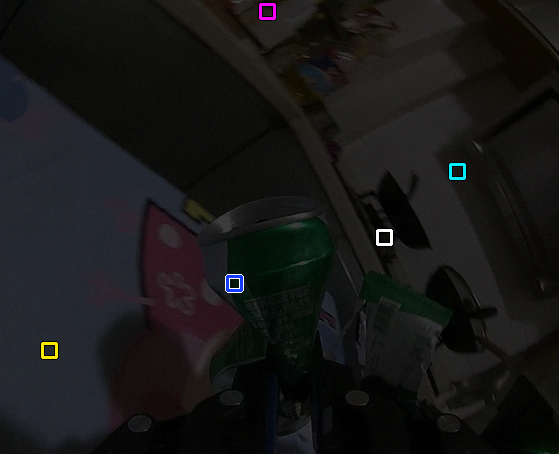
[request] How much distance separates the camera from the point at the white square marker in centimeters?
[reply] 98.3 centimetres.
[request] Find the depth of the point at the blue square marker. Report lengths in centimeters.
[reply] 8.3 centimetres.
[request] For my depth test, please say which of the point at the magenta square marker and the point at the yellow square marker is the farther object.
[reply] The point at the magenta square marker.
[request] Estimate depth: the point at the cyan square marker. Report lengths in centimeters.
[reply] 110.7 centimetres.
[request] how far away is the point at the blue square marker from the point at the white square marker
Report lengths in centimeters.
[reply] 97.4 centimetres.
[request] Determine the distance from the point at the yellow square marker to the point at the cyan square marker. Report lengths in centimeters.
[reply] 136.4 centimetres.
